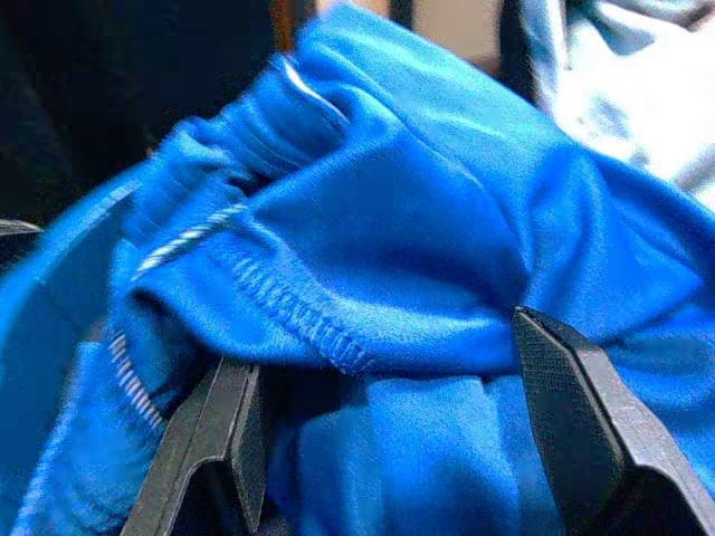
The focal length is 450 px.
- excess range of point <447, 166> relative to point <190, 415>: 3.0 centimetres.
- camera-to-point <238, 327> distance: 8.2 centimetres.
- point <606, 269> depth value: 11.5 centimetres.
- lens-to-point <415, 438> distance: 9.2 centimetres.
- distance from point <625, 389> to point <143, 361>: 8.8 centimetres.
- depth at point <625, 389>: 7.5 centimetres.
